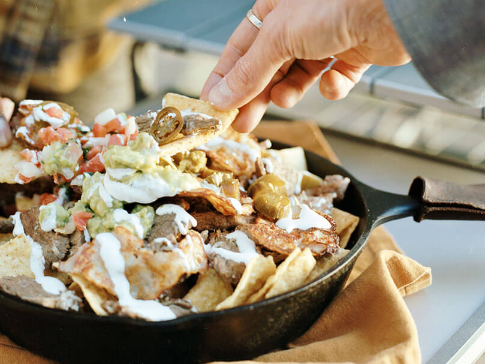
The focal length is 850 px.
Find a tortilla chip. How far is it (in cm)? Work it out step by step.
Pixel: (196, 108)
Edges: (160, 146), (236, 108)
Apparent size = sqrt((236 - 160)^2 + (146 - 108)^2) = 85 px
Physical size: about 6.1 cm
Distance from the camera = focal length * physical size / apparent size = 850 * 6.1 / 85 = 61.0 cm
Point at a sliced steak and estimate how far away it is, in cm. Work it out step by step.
Pixel: (295, 238)
Edges: (248, 229), (338, 241)
Apparent size = sqrt((338 - 248)^2 + (241 - 229)^2) = 91 px
Physical size: about 5.9 cm
Distance from the camera = focal length * physical size / apparent size = 850 * 5.9 / 91 = 55.1 cm
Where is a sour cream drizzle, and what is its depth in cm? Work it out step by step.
Pixel: (124, 284)
Edges: (96, 235), (155, 320)
Apparent size = sqrt((155 - 96)^2 + (320 - 235)^2) = 103 px
Physical size: about 6.2 cm
Distance from the camera = focal length * physical size / apparent size = 850 * 6.2 / 103 = 51.2 cm
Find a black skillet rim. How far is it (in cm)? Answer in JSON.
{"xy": [193, 316], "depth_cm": 48.9}
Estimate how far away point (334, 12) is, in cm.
51.0
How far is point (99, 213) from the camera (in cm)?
55.2
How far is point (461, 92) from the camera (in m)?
0.51
